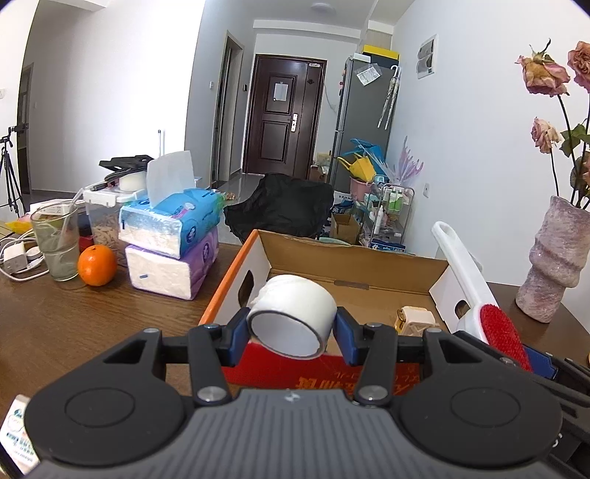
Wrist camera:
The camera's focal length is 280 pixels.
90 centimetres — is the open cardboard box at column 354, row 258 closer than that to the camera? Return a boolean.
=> True
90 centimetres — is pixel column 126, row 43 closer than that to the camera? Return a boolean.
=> False
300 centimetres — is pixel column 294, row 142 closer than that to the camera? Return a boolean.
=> False
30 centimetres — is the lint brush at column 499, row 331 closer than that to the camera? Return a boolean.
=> True
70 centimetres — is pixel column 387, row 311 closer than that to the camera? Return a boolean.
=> True
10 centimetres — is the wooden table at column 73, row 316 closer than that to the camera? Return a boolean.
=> False
